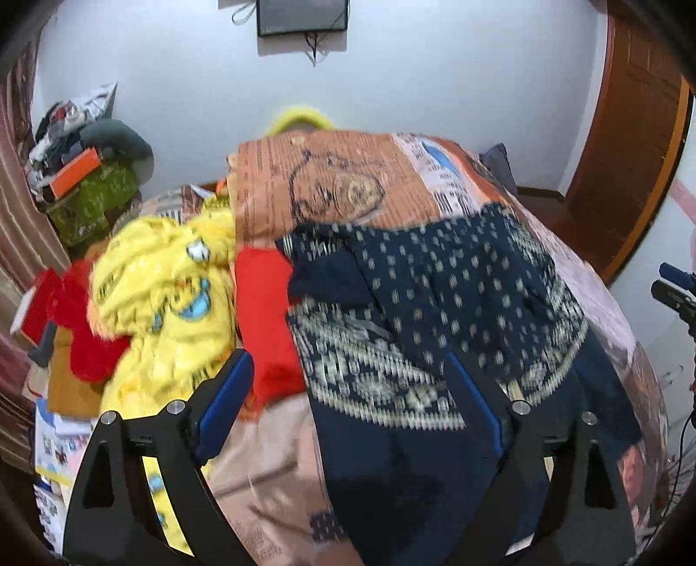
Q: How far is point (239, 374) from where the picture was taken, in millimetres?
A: 92 mm
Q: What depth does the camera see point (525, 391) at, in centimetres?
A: 24.7 cm
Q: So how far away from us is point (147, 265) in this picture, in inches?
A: 13.0 in
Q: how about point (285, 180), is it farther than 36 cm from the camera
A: yes
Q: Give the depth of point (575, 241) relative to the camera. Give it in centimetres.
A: 136.2 cm
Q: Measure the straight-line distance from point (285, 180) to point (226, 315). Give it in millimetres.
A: 282 mm
